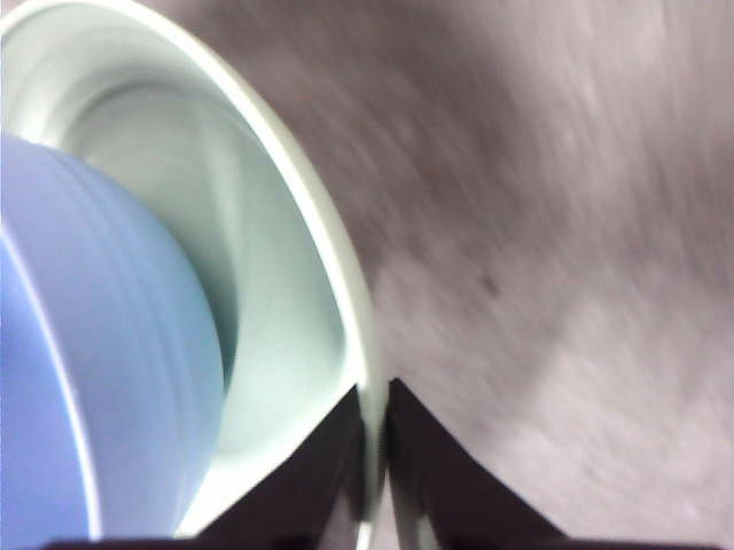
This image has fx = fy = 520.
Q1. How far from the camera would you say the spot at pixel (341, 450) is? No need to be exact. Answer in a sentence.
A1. I'd estimate 9 cm.

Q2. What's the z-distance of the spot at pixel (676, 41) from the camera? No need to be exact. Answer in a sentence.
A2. That's 12 cm.

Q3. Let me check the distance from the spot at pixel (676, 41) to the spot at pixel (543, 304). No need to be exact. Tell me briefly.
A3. roughly 7 cm

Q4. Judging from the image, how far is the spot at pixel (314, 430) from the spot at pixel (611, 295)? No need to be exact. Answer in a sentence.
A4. I'd say 9 cm.

